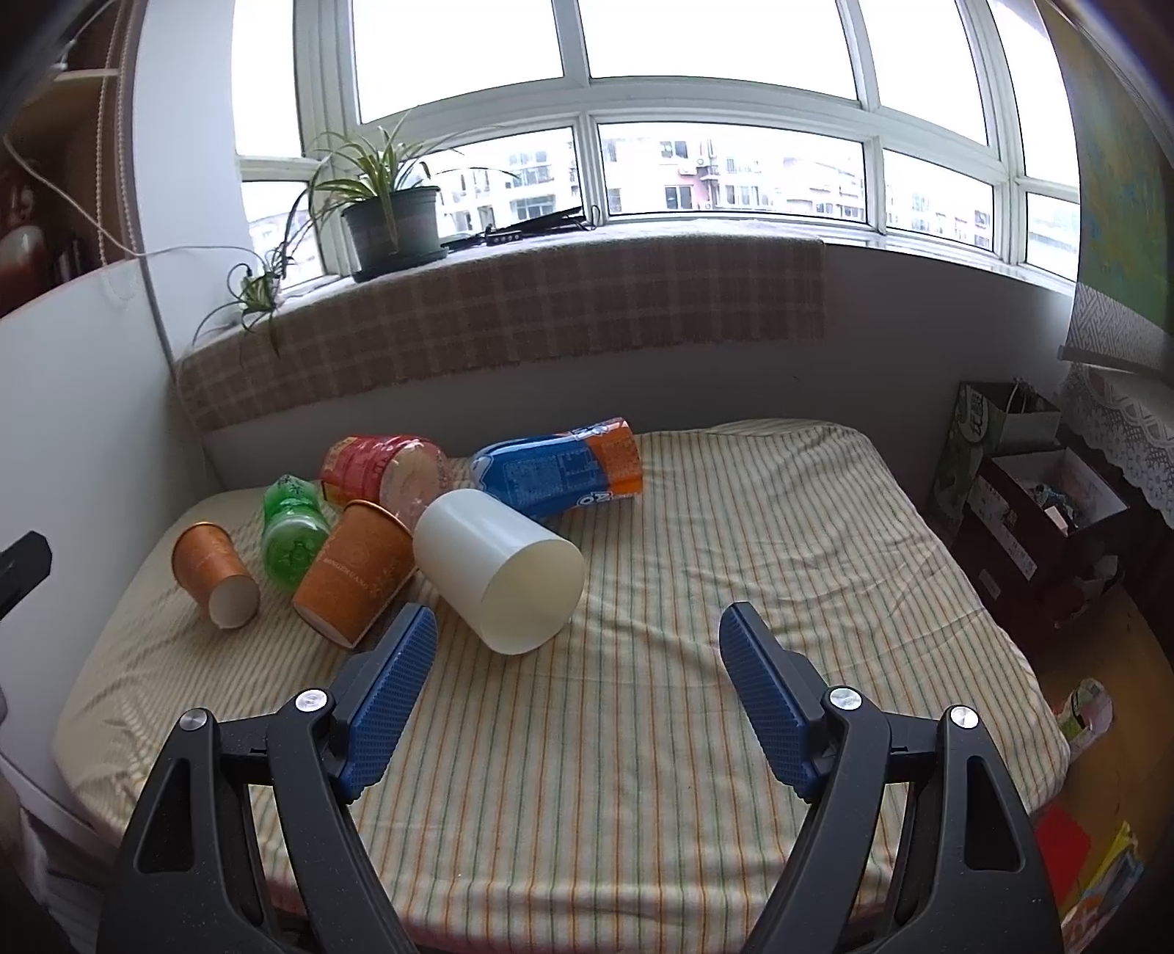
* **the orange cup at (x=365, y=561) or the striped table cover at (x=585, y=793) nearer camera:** the striped table cover
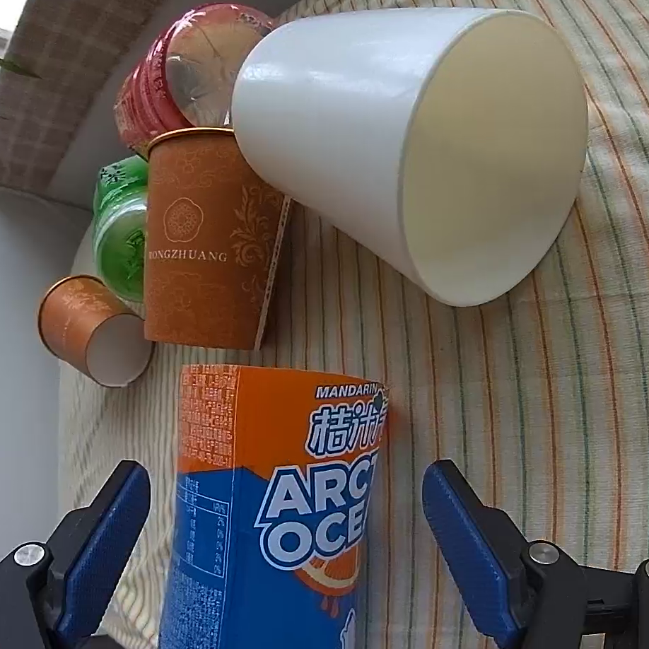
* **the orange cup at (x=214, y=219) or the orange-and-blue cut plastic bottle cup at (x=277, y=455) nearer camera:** the orange-and-blue cut plastic bottle cup
